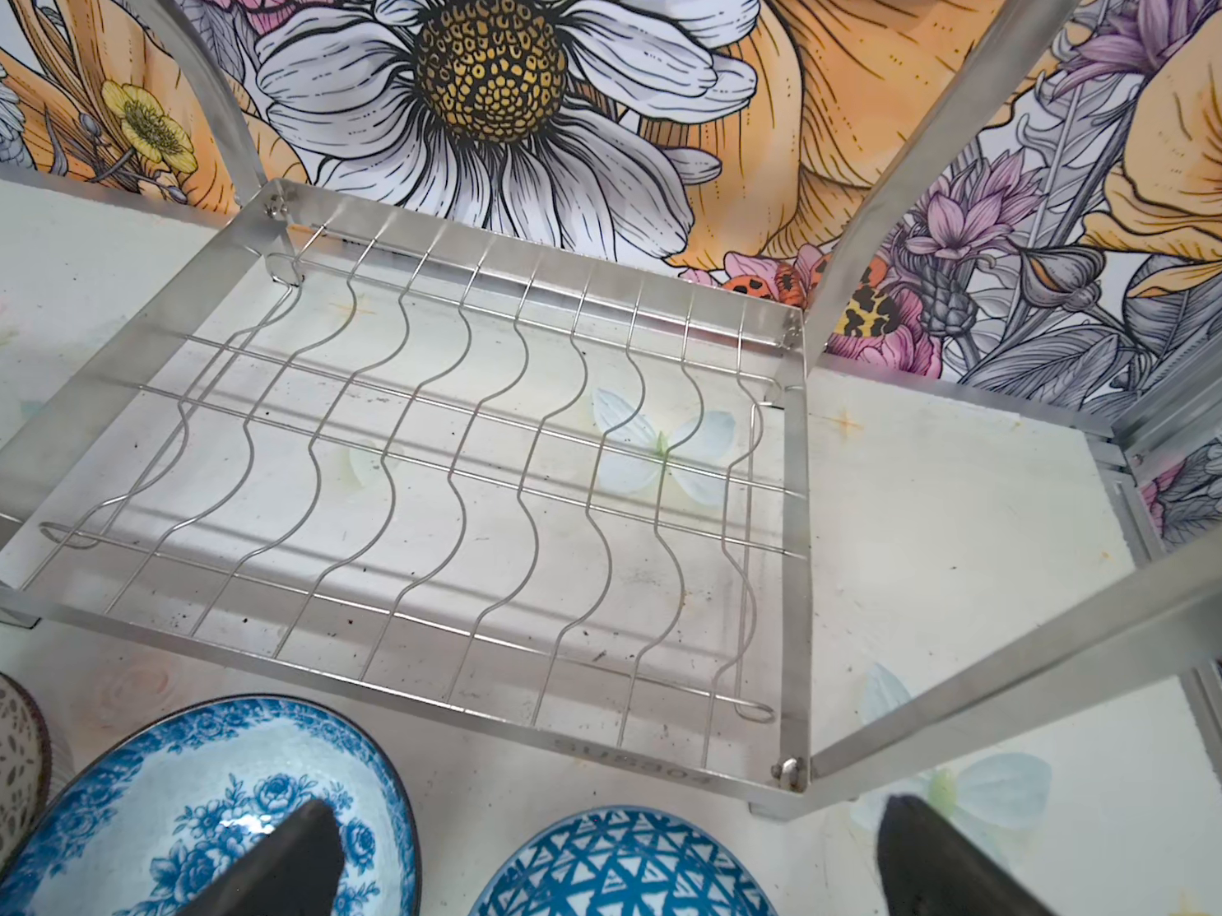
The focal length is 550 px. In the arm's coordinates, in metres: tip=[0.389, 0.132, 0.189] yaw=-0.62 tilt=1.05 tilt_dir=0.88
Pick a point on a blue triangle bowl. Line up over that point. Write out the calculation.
Blue triangle bowl: pixel (622, 896)
Spot straight below the gripper: (568, 865)
Offset right in the picture ≈ 0.018 m
Offset up in the picture ≈ -0.008 m
Picture right, in the arm's axes = (cos(yaw), sin(yaw)) = (cos(-0.62), sin(-0.62)) = (0.814, -0.581)
Picture up, in the arm's axes = (-sin(yaw), cos(yaw)) = (0.581, 0.814)
Move = offset right · picture right + offset up · picture up = 0.018 · (0.814, -0.581) + (-0.008) · (0.581, 0.814) = (0.010, -0.017) m
Goal = tip + move = (0.389, 0.132) + (0.010, -0.017) = (0.399, 0.115) m
Length of the move = √(0.010² + (-0.017)²) = 0.01972 m
Already lined up (within 0.02 m)? 0.01972 < 0.02, so yes
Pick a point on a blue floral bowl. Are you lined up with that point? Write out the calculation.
Blue floral bowl: pixel (178, 828)
Spot straight below the gripper: (568, 865)
Offset right in the picture ≈ -0.141 m
Offset up in the picture ≈ 0.013 m
Picture right, in the arm's axes = (cos(yaw), sin(yaw)) = (cos(-0.62), sin(-0.62)) = (0.814, -0.581)
Picture up, in the arm's axes = (-sin(yaw), cos(yaw)) = (0.581, 0.814)
Move = offset right · picture right + offset up · picture up = -0.141 · (0.814, -0.581) + 0.013 · (0.581, 0.814) = (-0.107, 0.093) m
Goal = tip + move = (0.389, 0.132) + (-0.107, 0.093) = (0.282, 0.225) m
Length of the move = √((-0.107)² + 0.093²) = 0.142 m
Lined up (within 0.02 m)? 0.142 ≥ 0.02, so no
